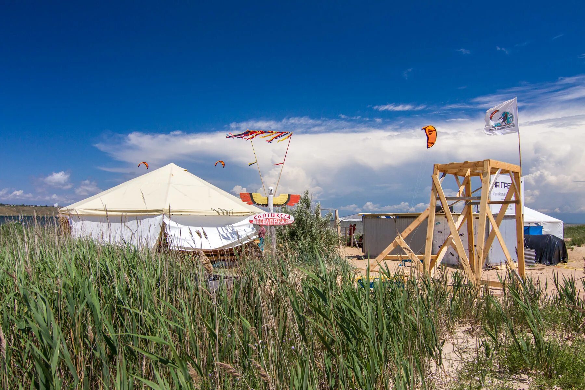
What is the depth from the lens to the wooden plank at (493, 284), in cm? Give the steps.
Edge pixels: (480, 282), (503, 285)
Real size parallel to the image plane ≈ 38.4 cm
Size in the image = √((503 − 480)² + (285 − 282)²) = 23 px
Focal length ≈ 390 px
Distance = focal length × real size / size in the image = 390 × 38.4 / 23 = 651.1 cm
